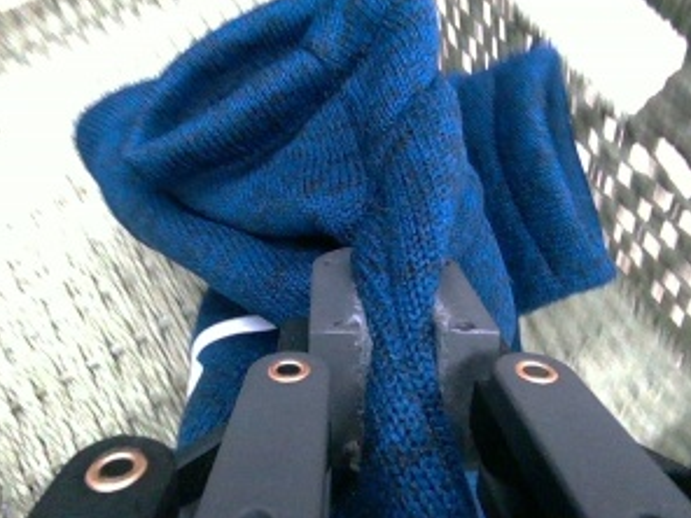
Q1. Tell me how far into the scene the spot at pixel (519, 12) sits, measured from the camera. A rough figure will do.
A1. 19 cm.

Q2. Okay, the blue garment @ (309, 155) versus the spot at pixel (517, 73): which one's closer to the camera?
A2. The blue garment @ (309, 155).

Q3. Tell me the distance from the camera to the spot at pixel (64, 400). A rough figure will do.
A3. 20 cm.

